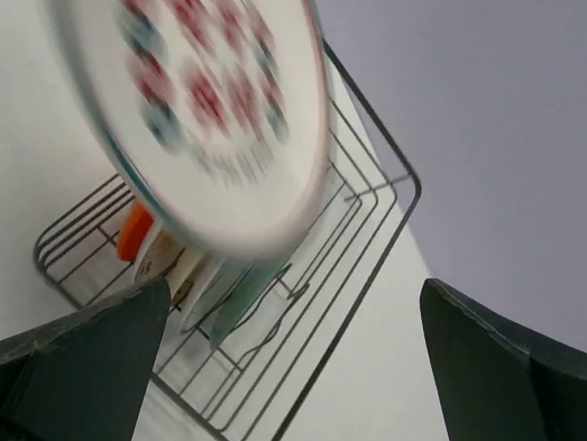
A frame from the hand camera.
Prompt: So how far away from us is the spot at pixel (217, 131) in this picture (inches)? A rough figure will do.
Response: Approx. 7 inches.

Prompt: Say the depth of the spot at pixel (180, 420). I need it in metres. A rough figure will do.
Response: Approx. 0.43 metres.

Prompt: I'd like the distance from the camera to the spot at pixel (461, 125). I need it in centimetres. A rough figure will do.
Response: Approx. 61 centimetres.

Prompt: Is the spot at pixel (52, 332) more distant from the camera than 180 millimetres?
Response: Nope.

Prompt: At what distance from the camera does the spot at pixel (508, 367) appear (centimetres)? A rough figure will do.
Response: Approx. 8 centimetres.

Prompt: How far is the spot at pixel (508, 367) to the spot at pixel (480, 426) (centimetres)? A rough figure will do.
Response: Approx. 2 centimetres.

